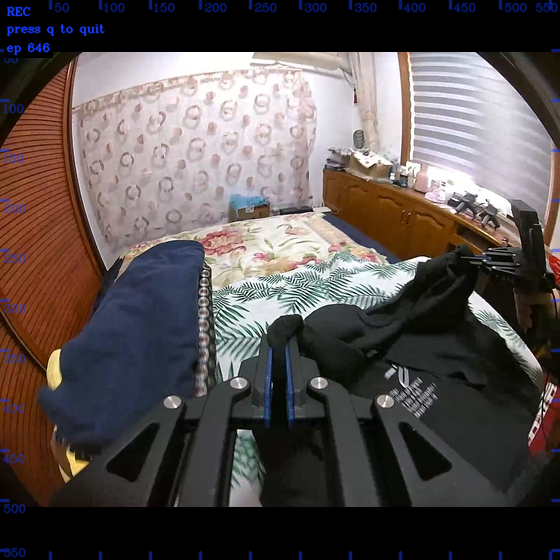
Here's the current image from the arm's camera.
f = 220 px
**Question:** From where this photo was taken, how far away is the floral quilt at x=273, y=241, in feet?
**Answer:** Somewhere near 3.7 ft.

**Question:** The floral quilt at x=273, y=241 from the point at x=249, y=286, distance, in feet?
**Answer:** 1.4 ft

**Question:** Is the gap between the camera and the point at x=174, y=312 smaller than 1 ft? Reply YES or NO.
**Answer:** YES

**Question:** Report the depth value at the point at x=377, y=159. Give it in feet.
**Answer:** Estimated at 4.8 ft.

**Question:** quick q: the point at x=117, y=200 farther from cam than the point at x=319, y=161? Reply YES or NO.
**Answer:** NO

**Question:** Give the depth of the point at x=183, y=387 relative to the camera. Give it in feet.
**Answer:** Estimated at 0.5 ft.

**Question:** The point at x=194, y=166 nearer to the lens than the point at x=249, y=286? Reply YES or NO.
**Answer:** NO

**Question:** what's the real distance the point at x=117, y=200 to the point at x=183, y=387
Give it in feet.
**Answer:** Looks like 6.6 ft.

